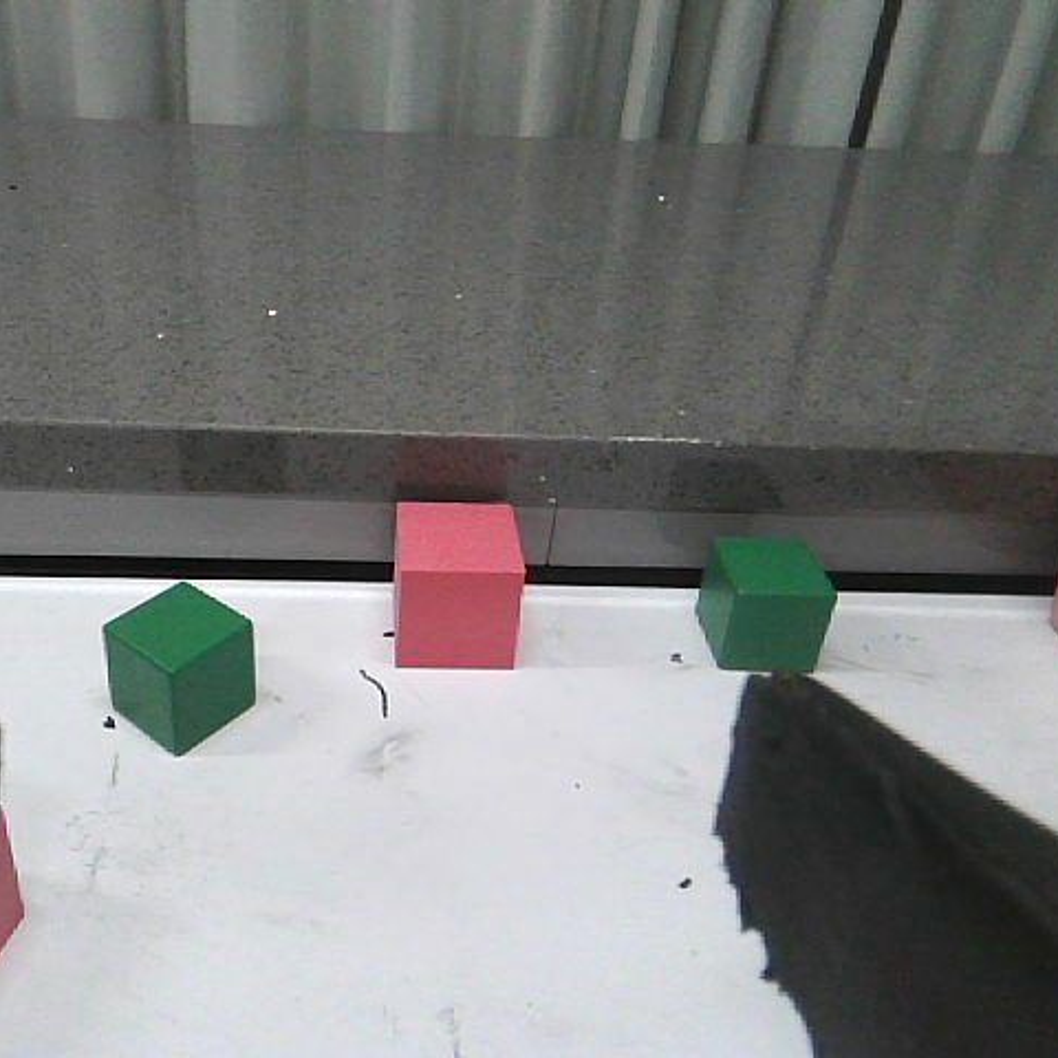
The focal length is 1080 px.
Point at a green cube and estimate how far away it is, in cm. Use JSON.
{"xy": [179, 655], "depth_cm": 46.0}
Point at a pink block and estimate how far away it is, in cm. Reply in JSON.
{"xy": [459, 567], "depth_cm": 50.1}
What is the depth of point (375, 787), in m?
0.465
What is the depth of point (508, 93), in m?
1.069
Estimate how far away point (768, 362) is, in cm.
63.0
